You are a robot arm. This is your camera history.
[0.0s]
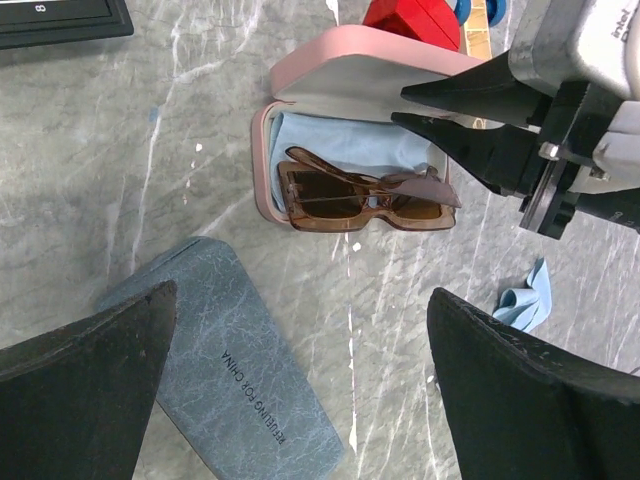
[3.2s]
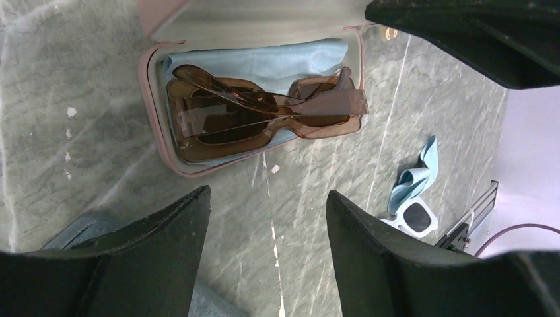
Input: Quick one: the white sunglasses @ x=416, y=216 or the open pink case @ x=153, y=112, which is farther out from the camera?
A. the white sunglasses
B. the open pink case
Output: A.
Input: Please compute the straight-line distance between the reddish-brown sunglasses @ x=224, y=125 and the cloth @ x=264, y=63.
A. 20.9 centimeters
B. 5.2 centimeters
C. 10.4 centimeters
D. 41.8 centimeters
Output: B.
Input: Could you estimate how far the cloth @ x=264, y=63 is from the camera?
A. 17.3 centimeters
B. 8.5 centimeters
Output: A.
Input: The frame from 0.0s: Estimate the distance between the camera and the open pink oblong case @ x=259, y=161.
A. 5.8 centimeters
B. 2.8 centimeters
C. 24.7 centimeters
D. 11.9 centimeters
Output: C.
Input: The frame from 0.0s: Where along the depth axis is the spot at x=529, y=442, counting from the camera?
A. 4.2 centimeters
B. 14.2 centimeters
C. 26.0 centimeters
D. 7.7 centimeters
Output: D.
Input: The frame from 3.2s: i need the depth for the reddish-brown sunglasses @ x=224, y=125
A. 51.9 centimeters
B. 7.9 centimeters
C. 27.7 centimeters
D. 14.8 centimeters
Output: D.
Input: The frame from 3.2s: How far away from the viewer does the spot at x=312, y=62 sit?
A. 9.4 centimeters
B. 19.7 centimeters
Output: B.
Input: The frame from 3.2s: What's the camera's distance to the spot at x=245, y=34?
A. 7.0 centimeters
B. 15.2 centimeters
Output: B.
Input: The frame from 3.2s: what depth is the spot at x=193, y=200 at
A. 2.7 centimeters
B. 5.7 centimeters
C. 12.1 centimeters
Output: C.
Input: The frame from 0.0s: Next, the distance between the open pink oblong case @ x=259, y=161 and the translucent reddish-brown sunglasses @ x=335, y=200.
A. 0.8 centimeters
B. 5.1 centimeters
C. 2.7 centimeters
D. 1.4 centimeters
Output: B.
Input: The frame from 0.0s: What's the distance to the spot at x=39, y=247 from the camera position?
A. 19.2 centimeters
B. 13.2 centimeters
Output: A.
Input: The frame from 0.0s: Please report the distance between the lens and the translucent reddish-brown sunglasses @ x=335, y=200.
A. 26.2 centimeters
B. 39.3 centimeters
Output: A.
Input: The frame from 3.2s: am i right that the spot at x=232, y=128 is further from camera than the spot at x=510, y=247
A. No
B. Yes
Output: A.
